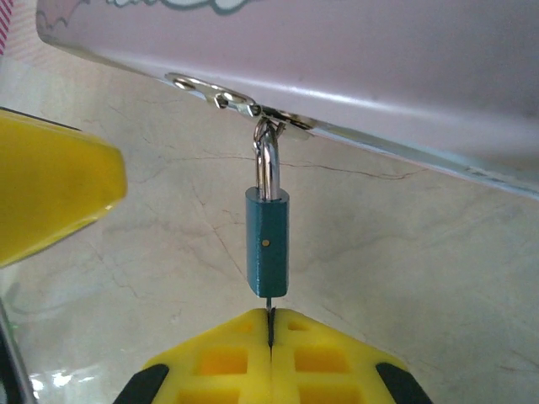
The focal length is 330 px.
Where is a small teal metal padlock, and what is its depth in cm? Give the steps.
Location: (266, 201)
Edges: (246, 211), (288, 211)
Size in pixels = 288 - 246 = 42 px
Real size ~ 1.1 cm
Depth = focal length * real size / size in pixels = 330 * 1.1 / 42 = 8.6 cm
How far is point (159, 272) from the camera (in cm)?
17.8
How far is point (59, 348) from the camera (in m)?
0.253
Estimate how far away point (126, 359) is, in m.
0.192
